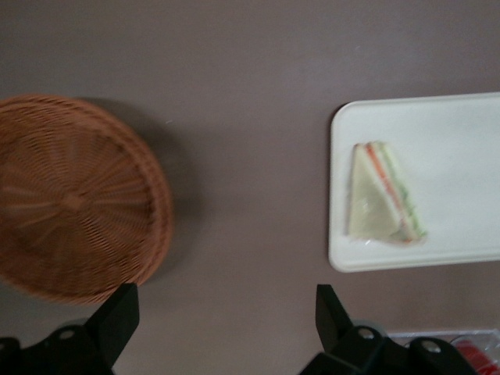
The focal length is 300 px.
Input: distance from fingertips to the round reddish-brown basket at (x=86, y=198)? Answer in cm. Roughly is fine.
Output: 35 cm, roughly.
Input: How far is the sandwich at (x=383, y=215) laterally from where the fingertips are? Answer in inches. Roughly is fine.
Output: Roughly 9 in right for the sandwich at (x=383, y=215).
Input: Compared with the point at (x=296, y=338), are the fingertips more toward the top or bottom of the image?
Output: The fingertips are nearer the top of the image than the point at (x=296, y=338).
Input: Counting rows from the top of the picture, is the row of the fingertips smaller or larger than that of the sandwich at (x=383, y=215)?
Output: The row number is larger for the fingertips.
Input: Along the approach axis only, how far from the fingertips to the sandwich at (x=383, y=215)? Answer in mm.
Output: About 302 mm, forward only.
